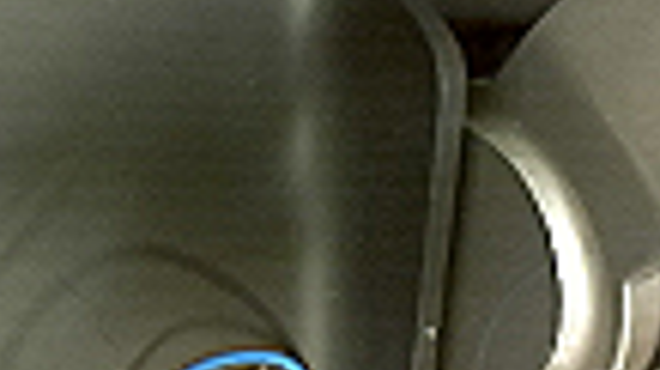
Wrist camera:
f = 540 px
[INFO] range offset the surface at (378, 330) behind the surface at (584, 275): 5.4 centimeters.
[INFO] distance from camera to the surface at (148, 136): 17.6 centimeters.
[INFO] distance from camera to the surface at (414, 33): 17.4 centimeters.
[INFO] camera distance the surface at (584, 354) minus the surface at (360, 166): -3.3 centimeters.
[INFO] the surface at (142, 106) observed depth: 17.4 centimeters.
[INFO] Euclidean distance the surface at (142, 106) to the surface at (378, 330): 12.0 centimeters.
